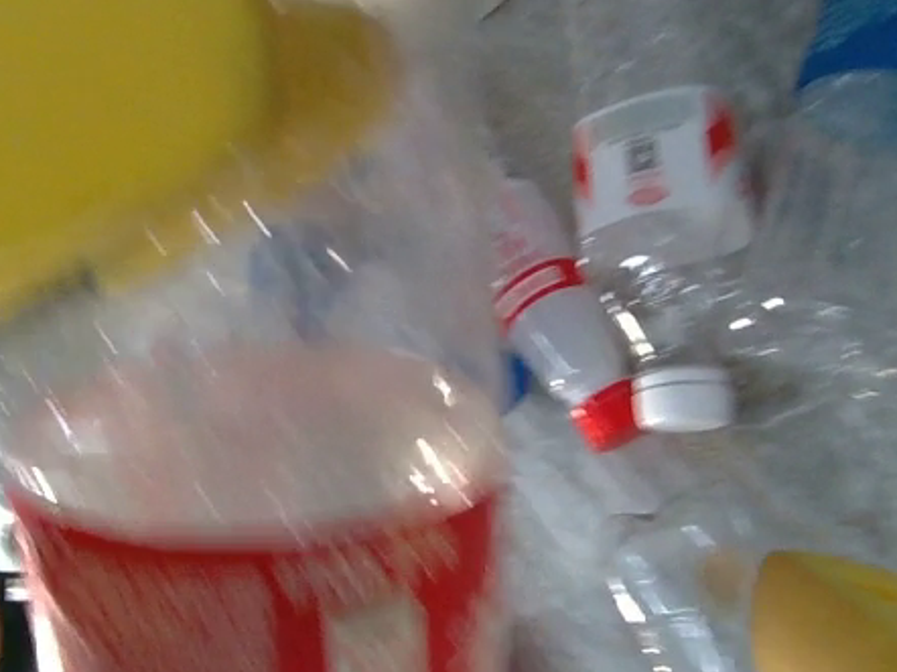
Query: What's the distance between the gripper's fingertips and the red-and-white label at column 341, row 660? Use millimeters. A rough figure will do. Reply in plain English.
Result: Straight-line range from the fingertips to the red-and-white label at column 341, row 660: 9mm.
